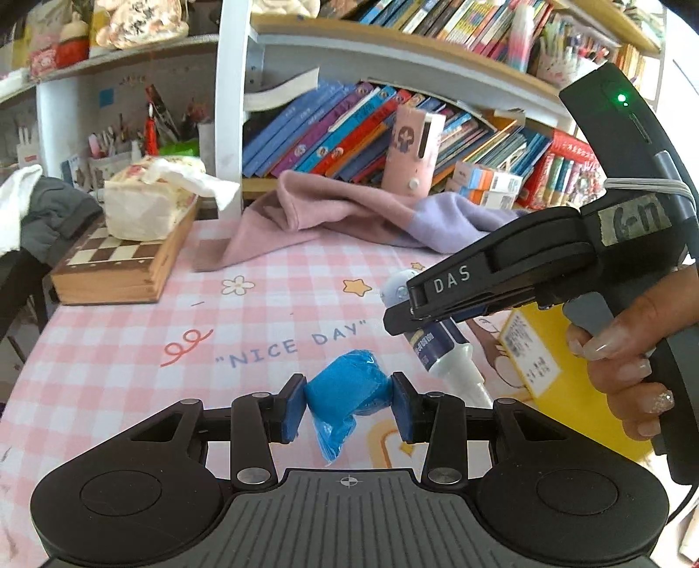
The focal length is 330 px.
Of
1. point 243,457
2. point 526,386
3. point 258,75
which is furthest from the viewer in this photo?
point 258,75

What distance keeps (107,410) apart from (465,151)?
2.261 ft

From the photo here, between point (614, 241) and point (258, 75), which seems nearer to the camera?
point (614, 241)

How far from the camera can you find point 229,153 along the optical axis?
43.3 centimetres

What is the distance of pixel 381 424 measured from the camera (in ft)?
0.826

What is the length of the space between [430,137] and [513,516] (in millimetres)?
527

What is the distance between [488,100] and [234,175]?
0.613m

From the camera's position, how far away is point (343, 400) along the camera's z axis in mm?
118

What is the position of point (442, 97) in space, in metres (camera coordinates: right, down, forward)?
(0.172, -0.384, 0.510)

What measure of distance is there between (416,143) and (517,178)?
0.847 feet

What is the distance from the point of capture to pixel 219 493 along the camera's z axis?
5.2cm

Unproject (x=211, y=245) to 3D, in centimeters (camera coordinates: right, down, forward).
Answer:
(-18.7, -7.5, 40.5)

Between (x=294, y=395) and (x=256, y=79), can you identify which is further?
(x=256, y=79)

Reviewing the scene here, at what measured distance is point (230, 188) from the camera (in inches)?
14.52

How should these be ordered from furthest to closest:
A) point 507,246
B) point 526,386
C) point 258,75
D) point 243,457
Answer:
1. point 258,75
2. point 526,386
3. point 507,246
4. point 243,457

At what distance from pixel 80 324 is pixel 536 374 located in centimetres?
49.5

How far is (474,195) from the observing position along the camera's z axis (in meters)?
0.575

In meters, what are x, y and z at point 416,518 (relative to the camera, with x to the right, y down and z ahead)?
(0.012, 0.039, 0.048)

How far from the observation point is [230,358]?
283 millimetres

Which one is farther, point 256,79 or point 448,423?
point 256,79

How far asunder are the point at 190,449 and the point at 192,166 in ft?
1.298

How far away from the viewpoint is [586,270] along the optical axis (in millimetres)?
104

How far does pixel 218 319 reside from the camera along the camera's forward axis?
0.319 m
